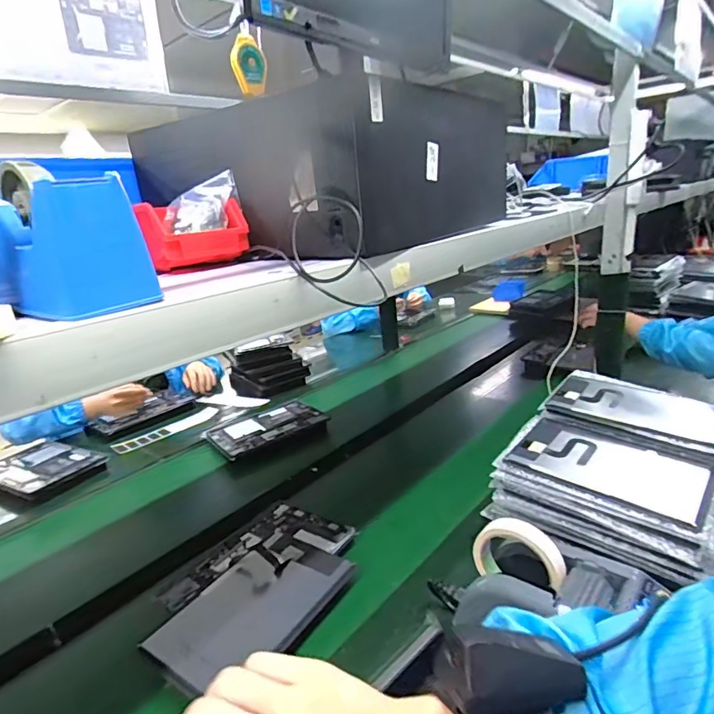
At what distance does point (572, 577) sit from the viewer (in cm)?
51.6

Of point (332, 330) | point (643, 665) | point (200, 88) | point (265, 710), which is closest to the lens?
point (265, 710)

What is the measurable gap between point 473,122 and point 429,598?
629 mm

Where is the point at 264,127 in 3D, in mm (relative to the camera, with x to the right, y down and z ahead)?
(-104, -259, 549)

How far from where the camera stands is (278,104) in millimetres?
525

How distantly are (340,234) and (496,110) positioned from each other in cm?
32.4

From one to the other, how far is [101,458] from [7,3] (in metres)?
0.856

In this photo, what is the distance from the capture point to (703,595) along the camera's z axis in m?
0.302

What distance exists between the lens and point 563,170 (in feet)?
7.936

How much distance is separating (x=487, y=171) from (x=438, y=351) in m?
1.121

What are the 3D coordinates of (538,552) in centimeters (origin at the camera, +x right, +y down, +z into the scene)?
(19.3, 20.7, 51.7)

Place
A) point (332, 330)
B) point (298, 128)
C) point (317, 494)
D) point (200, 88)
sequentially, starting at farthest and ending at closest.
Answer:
1. point (332, 330)
2. point (317, 494)
3. point (200, 88)
4. point (298, 128)

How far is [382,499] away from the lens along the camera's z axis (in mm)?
1708

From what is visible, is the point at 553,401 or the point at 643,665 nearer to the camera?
the point at 643,665

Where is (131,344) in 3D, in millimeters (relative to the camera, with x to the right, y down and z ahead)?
(-163, -9, 352)

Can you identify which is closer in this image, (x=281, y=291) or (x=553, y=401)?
(x=281, y=291)

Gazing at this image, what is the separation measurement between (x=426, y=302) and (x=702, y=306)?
3.362 feet

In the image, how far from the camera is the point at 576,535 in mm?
677

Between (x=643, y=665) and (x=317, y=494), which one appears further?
(x=317, y=494)

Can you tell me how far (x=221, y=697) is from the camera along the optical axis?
0.731ft

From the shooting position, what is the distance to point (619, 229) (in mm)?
1199

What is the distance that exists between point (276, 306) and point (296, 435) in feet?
2.505

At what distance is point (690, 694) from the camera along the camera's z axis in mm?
265
